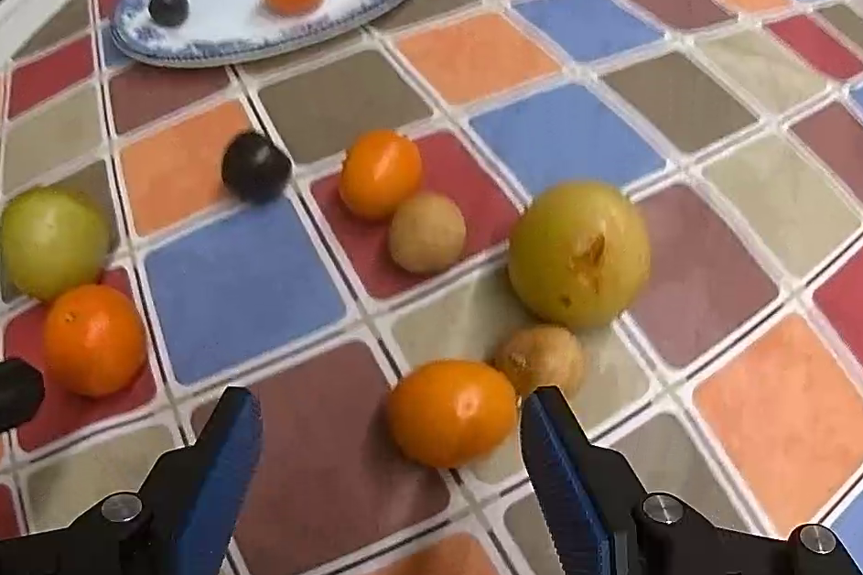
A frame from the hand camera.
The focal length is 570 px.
measured depth of the green apple - 18.1 centimetres
the yellow pear depth (from camera) - 15.5 centimetres
the blue-rimmed white plate vs the dark plum farther - the blue-rimmed white plate
the dark plum width - 3.1 centimetres
